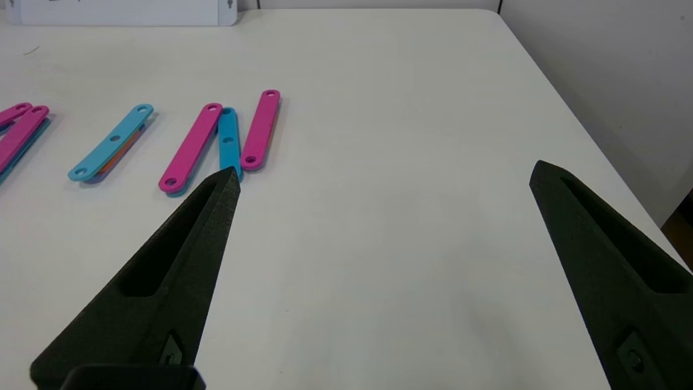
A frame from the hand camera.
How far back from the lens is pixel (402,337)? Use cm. 24 cm.
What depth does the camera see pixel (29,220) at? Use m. 0.31 m.
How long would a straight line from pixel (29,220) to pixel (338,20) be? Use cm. 49 cm.
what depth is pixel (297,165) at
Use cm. 35 cm.
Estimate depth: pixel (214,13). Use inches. 24 in.
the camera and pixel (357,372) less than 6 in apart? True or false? False.
